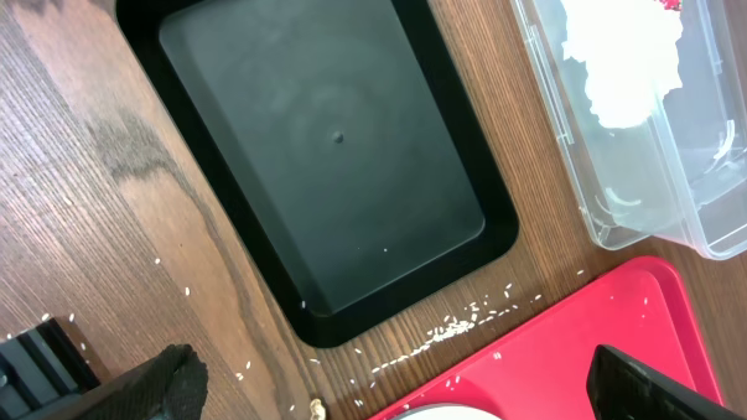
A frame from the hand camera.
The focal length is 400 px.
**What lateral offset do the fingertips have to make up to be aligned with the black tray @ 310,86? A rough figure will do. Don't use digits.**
left by seven centimetres

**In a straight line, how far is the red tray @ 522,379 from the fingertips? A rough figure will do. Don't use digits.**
thirty-two centimetres

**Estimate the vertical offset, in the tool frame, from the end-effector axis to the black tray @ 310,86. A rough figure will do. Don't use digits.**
up by three centimetres

